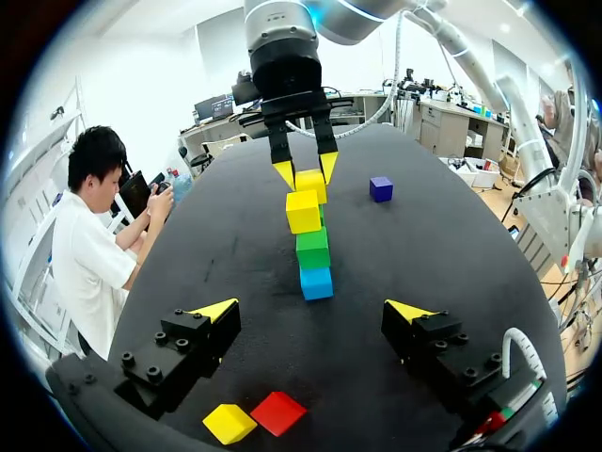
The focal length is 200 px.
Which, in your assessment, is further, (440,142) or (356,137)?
(440,142)

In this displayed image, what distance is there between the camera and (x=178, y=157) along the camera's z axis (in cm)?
216.1

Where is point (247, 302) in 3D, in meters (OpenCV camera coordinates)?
(-0.073, 0.084, 0.213)

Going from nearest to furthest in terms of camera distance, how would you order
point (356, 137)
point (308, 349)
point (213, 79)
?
point (308, 349)
point (356, 137)
point (213, 79)

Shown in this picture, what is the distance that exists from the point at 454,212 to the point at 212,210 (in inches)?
18.11

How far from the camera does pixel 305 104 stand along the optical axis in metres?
0.193

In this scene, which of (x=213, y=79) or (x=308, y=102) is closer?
(x=308, y=102)

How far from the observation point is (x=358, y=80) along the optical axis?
219.2cm

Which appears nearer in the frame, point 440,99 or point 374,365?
point 374,365

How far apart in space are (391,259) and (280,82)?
0.781 ft

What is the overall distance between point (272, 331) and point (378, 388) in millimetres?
120

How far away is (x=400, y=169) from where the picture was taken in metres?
0.391

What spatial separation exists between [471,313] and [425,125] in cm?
217.6

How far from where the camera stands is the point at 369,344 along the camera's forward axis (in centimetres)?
16.1

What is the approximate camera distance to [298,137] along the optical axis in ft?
2.125

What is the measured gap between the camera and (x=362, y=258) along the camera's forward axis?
0.238 meters

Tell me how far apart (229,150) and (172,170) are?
153.1cm

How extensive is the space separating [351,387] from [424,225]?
237 mm

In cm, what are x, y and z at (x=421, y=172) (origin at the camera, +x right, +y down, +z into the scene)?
(24.4, -12.6, 37.3)

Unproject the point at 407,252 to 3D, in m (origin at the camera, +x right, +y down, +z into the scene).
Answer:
(0.125, 0.029, 0.232)

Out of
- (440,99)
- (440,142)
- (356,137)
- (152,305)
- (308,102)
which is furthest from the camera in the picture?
(440,99)

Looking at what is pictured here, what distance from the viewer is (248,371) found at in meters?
0.152

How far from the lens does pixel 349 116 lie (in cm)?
236.6
